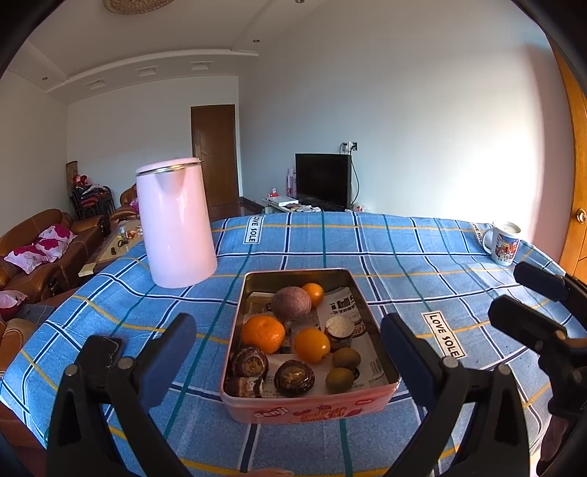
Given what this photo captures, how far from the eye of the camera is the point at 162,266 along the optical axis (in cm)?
34.4

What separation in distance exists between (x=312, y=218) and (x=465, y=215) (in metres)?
1.129

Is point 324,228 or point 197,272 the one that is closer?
point 197,272

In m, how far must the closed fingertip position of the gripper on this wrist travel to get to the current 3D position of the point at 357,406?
0.112

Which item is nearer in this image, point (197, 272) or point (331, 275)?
point (331, 275)

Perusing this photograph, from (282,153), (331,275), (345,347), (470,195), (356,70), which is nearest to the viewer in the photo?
(345,347)

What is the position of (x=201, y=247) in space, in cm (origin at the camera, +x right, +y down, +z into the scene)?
(-15.1, -0.7, 37.5)

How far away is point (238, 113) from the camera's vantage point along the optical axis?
380.5 centimetres

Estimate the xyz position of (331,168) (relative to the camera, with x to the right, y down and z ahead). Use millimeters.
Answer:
(365, -686, 1755)

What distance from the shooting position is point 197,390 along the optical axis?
182mm

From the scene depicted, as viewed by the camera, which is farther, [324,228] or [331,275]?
[324,228]

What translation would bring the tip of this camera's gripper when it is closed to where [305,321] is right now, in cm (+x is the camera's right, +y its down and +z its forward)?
(2.4, 5.7, 15.4)

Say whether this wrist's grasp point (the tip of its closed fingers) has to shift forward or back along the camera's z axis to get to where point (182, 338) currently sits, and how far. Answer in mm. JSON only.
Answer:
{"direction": "back", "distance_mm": 43}

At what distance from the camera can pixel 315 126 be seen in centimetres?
202.8

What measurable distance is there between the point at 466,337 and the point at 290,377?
0.806 ft

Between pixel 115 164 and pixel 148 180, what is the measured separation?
4159 mm

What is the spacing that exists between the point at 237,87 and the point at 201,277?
4715mm

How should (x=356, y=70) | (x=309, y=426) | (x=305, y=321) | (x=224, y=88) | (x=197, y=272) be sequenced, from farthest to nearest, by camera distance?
(x=224, y=88)
(x=356, y=70)
(x=197, y=272)
(x=305, y=321)
(x=309, y=426)

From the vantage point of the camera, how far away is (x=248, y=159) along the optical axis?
3829 mm

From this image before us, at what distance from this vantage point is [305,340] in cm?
21.7

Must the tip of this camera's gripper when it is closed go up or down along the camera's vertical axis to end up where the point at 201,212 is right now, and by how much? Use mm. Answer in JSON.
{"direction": "up", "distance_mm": 102}

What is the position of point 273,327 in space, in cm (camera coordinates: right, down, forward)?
(-1.5, 8.1, 23.0)

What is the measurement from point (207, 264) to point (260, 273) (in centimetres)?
13.0

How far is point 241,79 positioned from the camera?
3363mm

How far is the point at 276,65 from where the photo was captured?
227.1 centimetres

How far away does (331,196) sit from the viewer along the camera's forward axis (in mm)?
1851

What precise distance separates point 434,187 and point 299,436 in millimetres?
1489
